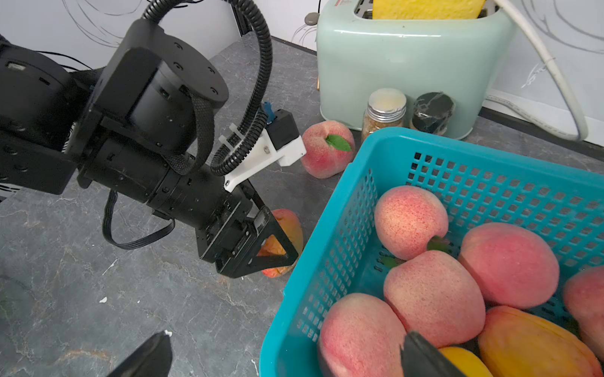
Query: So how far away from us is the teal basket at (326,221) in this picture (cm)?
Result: 23.7
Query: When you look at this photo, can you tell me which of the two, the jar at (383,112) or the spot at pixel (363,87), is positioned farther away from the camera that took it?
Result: spot at pixel (363,87)
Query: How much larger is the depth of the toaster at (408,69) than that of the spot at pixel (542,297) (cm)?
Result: 7.0
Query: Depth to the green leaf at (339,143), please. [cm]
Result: 33.2
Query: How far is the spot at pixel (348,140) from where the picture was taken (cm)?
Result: 34.2
